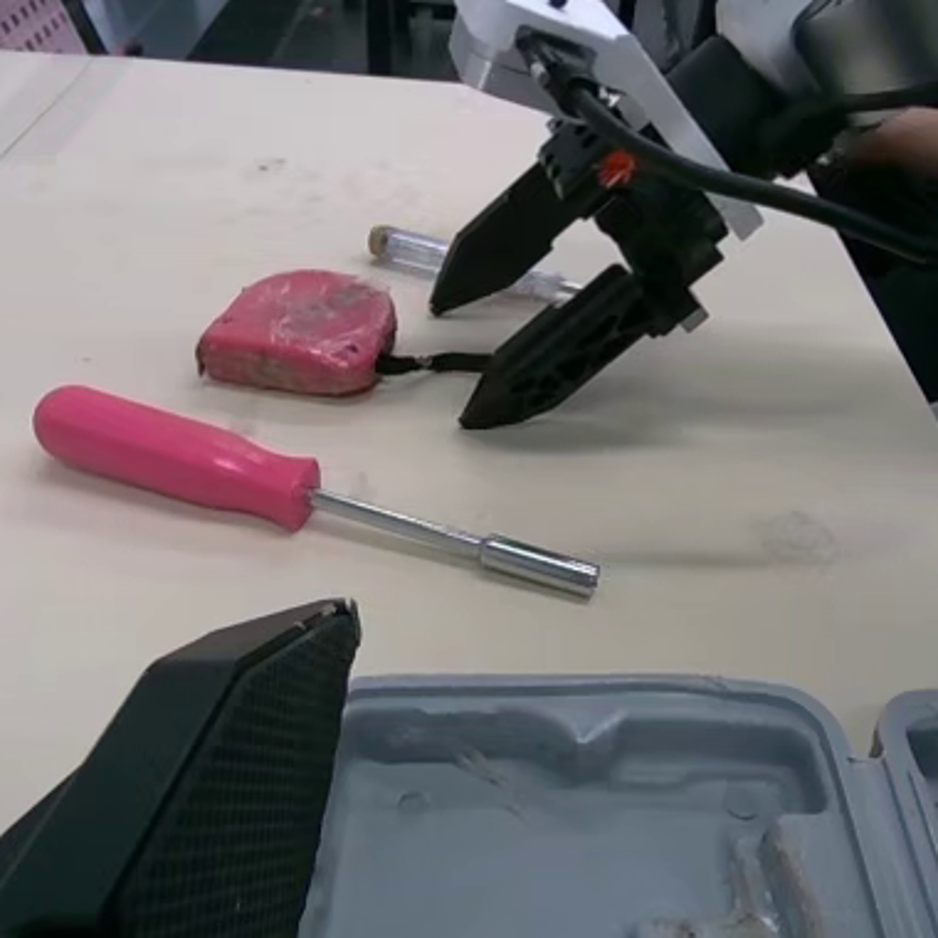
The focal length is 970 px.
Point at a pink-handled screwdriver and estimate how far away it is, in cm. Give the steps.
Location: (119, 438)
Endpoints: (34, 413), (597, 584)
Span in the image = √((597 - 34)² + (584 - 413)²) = 588 px
Physical span ≈ 17.3 cm
Depth = focal length · physical span / span in the image = 970 · 17.3 / 588 = 28.5 cm
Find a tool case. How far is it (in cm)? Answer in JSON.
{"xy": [623, 904], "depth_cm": 19.7}
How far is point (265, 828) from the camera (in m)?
0.08
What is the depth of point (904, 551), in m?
0.30
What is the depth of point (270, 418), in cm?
32.5
